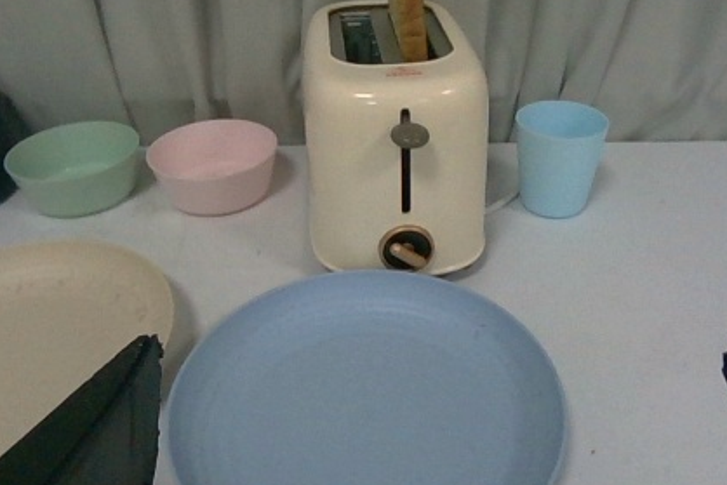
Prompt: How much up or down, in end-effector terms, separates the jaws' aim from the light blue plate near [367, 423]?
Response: Down by 25.6 cm.

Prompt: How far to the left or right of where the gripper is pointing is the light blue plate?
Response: Left by 0.4 cm.

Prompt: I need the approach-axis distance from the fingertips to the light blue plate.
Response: 20.6 cm.

